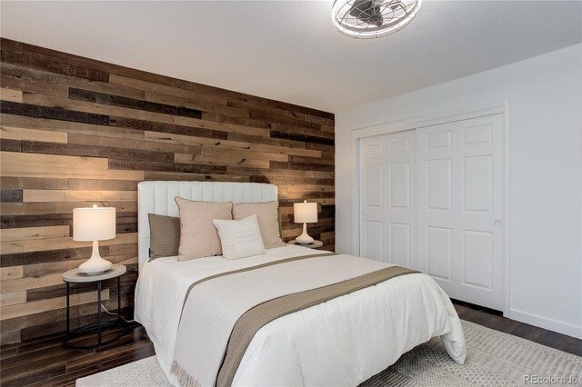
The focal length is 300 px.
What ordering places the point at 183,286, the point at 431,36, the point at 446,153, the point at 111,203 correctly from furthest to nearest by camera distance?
the point at 446,153
the point at 111,203
the point at 431,36
the point at 183,286

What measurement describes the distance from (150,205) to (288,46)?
193cm

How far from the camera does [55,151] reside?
8.64ft

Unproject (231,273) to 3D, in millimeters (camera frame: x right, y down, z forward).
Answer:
(-421, 569, 2150)

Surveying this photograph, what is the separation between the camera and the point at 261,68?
3029 mm

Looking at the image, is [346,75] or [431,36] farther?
[346,75]

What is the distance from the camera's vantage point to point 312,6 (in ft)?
6.57

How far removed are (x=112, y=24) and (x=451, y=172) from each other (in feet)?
11.6

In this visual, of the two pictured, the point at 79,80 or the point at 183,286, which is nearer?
the point at 183,286

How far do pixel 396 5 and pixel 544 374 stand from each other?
2576 mm

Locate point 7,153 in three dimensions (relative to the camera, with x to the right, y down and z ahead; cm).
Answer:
(-228, -32, 245)

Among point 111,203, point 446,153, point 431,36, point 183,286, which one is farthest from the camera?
point 446,153

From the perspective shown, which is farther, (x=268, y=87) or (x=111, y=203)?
(x=268, y=87)

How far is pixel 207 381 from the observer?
154 centimetres

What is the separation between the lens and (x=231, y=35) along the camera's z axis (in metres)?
2.39

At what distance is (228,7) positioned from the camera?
2023mm

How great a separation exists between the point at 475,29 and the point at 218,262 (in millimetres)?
2721

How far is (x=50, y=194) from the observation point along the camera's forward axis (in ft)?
8.52

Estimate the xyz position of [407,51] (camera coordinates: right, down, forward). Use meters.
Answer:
(1.03, -1.25, 2.67)

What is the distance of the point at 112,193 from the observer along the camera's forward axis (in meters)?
2.88

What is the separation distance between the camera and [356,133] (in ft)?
14.6

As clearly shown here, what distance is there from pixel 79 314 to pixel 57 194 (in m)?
1.08

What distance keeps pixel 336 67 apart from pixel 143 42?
1738 mm
